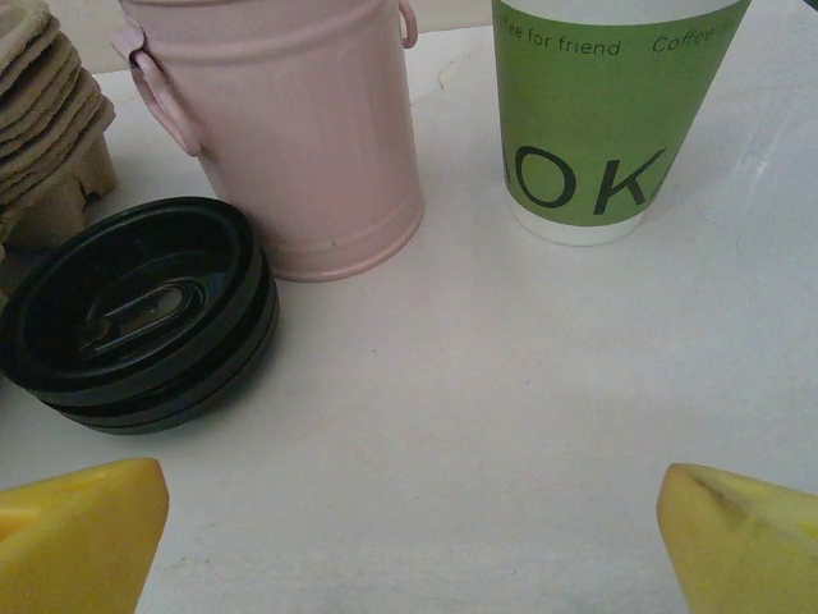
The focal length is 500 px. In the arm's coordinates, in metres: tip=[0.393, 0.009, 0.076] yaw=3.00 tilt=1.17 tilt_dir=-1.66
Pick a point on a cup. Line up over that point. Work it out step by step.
Cup: at (603, 79)
Where the gripper would land: (436, 568)
Error right in the picture ~ 0.059 m
Error up in the picture ~ 0.117 m
Picture right, in the arm's axes = (cos(yaw), sin(yaw)) = (cos(3.00), sin(3.00)) = (-0.990, 0.141)
Picture up, in the arm's axes = (-sin(yaw), cos(yaw)) = (-0.141, -0.990)
Move = error right * picture right + error up * picture up = 0.059 * (-0.990, 0.141) + 0.117 * (-0.141, -0.990) = (-0.075, -0.108) m
Goal = tip + move = (0.393, 0.009) + (-0.075, -0.108) = (0.318, -0.099) m
Distance to move = sqrt((-0.075)**2 + (-0.108)**2) = 0.131 m
Lined up before the move (within 0.02 m)? 0.131 >= 0.02, so no
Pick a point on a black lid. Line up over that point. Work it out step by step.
Black lid: at (146, 314)
Where the gripper would land: (436, 568)
Error right in the picture ~ -0.105 m
Error up in the picture ~ 0.082 m
Picture right, in the arm's axes = (cos(yaw), sin(yaw)) = (cos(3.00), sin(3.00)) = (-0.990, 0.141)
Picture up, in the arm's axes = (-sin(yaw), cos(yaw)) = (-0.141, -0.990)
Move = error right * picture right + error up * picture up = -0.105 * (-0.990, 0.141) + 0.082 * (-0.141, -0.990) = (0.092, -0.096) m
Goal = tip + move = (0.393, 0.009) + (0.092, -0.096) = (0.485, -0.087) m
Distance to move = sqrt(0.092**2 + (-0.096)**2) = 0.133 m
Lined up before the move (within 0.02 m)? 0.133 >= 0.02, so no
